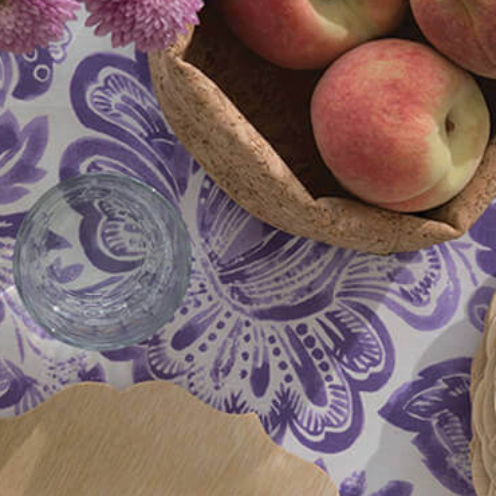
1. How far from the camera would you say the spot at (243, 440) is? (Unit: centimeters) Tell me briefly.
The spot at (243, 440) sits about 83.0 cm away.
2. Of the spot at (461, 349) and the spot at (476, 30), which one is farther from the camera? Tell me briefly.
That would be the spot at (461, 349).
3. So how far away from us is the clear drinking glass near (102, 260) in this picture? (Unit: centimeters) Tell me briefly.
Around 82.3 cm.
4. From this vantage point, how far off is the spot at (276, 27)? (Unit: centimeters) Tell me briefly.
That's 74.4 cm.
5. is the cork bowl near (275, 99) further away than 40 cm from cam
Yep.
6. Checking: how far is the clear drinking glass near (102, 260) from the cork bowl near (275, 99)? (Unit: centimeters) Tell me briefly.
They're about 11.1 cm apart.
